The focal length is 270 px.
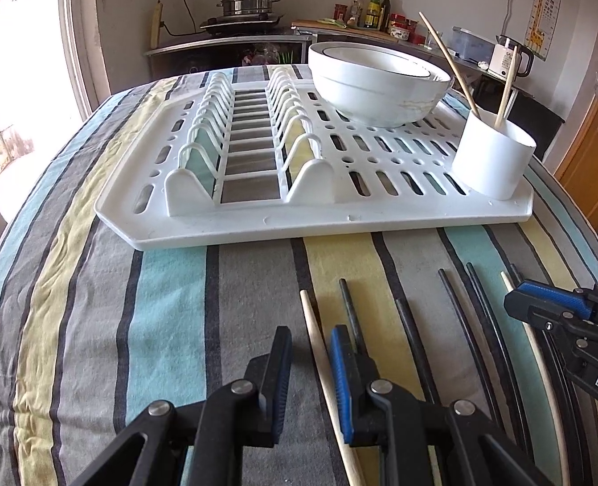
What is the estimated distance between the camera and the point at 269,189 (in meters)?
0.19

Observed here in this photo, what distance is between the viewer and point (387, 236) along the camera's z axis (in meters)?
0.17

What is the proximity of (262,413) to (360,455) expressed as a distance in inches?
2.32

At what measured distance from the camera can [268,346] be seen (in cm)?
12.4

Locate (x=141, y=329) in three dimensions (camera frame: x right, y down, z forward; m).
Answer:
(-0.084, 0.044, 0.123)

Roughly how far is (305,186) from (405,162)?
0.374ft

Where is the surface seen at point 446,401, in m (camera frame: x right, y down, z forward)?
(0.073, 0.078, 0.105)

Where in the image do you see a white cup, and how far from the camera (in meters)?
[492,162], 0.176 meters

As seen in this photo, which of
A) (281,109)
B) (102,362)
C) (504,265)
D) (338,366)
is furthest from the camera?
(281,109)

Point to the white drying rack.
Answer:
(268,224)

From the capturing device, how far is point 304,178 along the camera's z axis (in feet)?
0.52

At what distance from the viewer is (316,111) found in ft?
0.94

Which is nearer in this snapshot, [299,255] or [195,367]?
[195,367]

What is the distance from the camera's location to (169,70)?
1.06 m

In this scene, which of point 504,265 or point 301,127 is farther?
point 301,127

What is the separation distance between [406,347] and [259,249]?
0.325 feet

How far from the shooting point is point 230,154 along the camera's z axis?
0.708 feet

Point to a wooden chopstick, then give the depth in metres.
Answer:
(321, 366), 0.117 metres

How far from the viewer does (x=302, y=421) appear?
10.1 cm

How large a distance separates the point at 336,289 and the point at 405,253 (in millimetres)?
54
